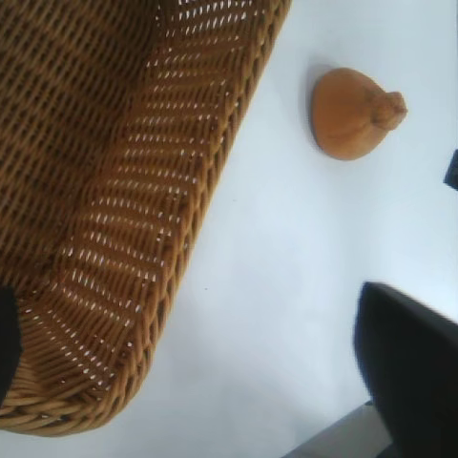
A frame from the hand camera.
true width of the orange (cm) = 7.5
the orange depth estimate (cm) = 43.4
